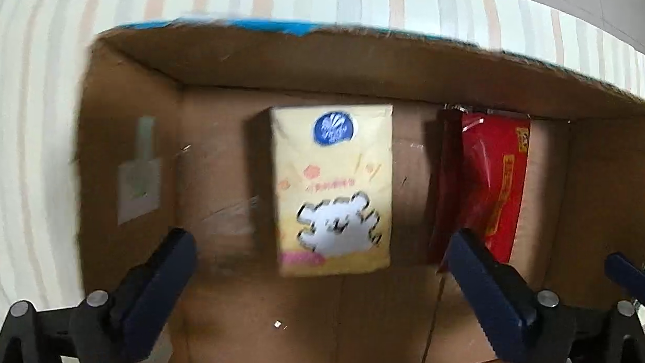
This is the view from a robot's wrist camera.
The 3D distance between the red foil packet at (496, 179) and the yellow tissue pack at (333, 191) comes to 11 cm.
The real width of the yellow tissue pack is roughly 6 cm.
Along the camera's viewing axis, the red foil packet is 18 cm out.
